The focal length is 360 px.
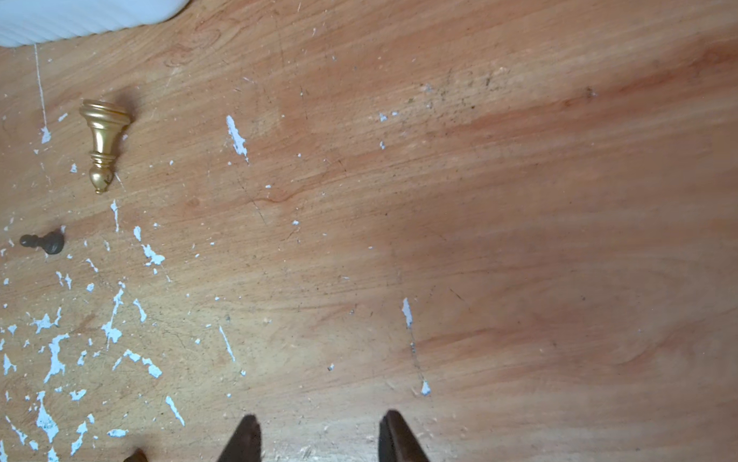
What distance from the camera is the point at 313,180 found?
8.01 inches

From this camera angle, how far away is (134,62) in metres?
0.243

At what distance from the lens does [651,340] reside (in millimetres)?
165

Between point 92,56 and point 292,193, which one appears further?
point 92,56

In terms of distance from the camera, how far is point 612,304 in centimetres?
16.9

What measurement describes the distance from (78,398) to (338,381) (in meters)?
0.182

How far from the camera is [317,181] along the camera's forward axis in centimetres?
20.3

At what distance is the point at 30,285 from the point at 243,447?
27.7cm

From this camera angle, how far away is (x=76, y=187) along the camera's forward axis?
0.794 feet

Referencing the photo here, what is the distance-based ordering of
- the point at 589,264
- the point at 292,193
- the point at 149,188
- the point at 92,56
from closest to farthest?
the point at 589,264
the point at 292,193
the point at 149,188
the point at 92,56

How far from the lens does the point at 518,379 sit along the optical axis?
0.567ft

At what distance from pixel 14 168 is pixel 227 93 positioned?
0.660 feet

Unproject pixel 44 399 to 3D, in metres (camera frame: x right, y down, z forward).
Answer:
(-0.225, 0.109, 0.226)

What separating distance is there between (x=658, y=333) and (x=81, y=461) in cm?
32.3

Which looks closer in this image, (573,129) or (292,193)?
(573,129)

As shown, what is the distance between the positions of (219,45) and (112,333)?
0.627 ft

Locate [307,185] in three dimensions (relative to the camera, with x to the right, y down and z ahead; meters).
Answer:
(-0.036, -0.024, 0.204)

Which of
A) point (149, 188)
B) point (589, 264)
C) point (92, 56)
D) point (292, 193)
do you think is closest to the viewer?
point (589, 264)

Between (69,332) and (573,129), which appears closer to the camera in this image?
(573,129)

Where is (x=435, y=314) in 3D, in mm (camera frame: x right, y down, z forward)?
(31, 37, 183)

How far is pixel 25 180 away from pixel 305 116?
9.42 inches

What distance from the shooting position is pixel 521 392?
172mm

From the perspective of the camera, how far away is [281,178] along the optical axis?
0.208 metres
